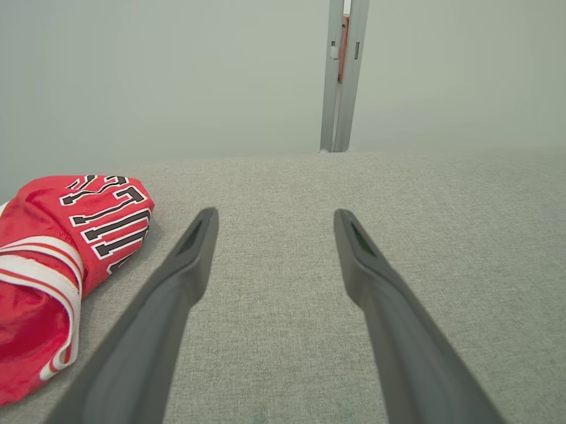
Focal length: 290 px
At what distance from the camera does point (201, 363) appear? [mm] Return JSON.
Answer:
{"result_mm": 190}
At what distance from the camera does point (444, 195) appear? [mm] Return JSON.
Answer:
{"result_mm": 343}
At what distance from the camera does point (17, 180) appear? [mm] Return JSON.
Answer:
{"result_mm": 741}
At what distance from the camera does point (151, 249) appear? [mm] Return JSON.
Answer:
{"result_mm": 269}
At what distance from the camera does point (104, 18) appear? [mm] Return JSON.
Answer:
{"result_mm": 561}
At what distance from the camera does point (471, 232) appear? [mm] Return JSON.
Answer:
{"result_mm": 289}
